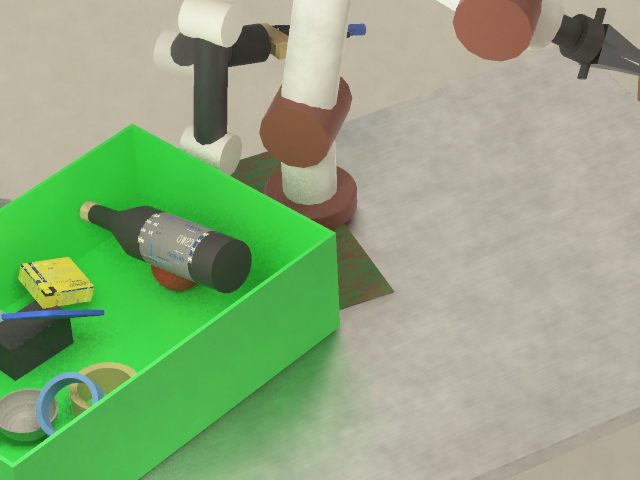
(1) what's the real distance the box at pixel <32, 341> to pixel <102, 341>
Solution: 0.11 meters
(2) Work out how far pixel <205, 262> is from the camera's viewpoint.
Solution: 3.45 meters
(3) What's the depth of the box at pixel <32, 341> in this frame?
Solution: 3.53 meters
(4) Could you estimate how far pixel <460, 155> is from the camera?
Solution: 3.91 meters
